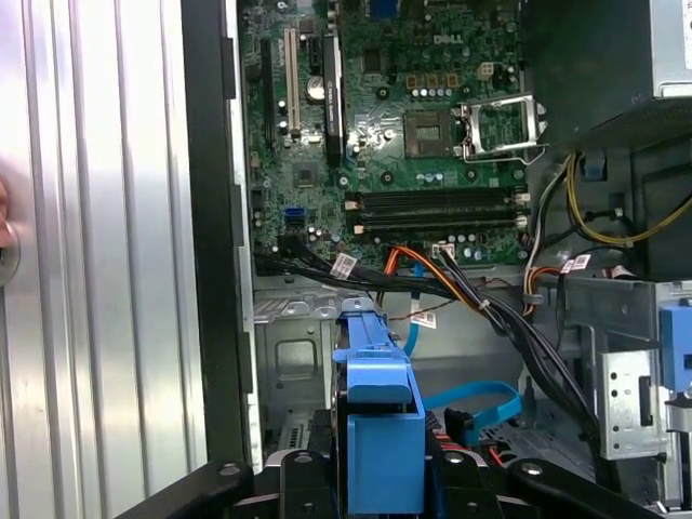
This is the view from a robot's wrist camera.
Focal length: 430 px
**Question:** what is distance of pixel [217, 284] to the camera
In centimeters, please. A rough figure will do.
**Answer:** I'd say 21 cm.

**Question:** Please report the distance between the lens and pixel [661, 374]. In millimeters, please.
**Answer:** Roughly 240 mm.

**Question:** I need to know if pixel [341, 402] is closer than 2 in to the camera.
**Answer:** no

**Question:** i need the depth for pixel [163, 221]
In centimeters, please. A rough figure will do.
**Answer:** I'd estimate 39 cm.

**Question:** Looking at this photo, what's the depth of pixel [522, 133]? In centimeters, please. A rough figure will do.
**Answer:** 37 cm from the camera.

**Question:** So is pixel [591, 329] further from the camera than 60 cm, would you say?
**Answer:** no

